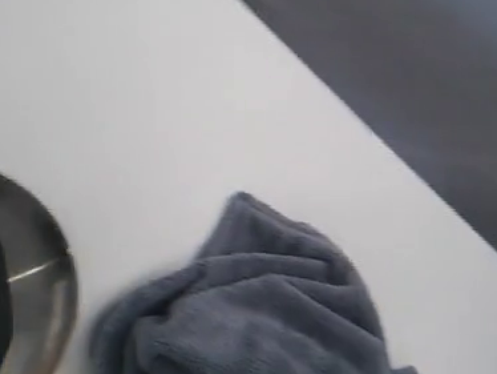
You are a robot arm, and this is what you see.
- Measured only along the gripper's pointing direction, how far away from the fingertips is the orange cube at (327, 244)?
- I can't spot any orange cube.
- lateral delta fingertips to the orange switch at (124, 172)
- I can't spot any orange switch.
